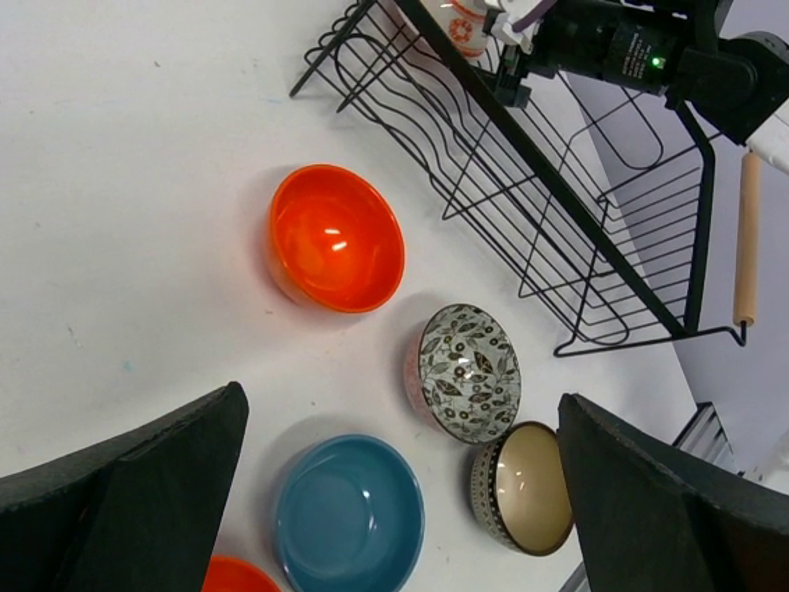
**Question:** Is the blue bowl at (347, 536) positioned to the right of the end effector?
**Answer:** no

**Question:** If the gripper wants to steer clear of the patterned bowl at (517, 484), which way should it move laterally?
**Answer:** left

